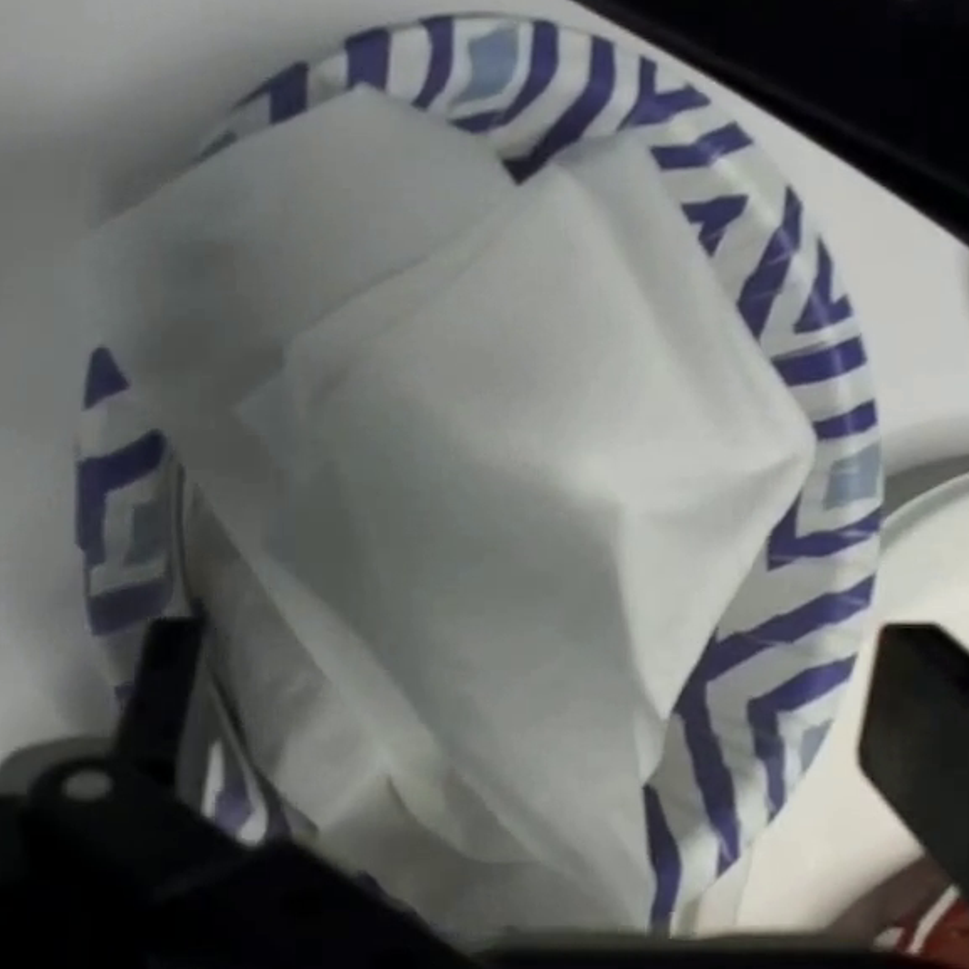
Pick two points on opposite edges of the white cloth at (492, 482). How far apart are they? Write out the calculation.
Physical size ~ 12.2 cm
Edges: (355, 94), (645, 913)
Size in the image = sqrt((645 - 355)**2 + (913 - 94)**2) = 869 px
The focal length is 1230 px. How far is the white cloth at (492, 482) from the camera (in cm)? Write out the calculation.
Distance = focal length * physical size / size in the image = 1230 * 12.2 / 869 = 17.3 cm
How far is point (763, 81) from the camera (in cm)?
25.1
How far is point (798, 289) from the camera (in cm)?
21.2
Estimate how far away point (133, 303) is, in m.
0.156
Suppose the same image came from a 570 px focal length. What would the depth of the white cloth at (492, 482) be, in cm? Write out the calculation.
Distance = focal length * physical size / size in the image = 570 * 12.2 / 869 = 8.0 cm
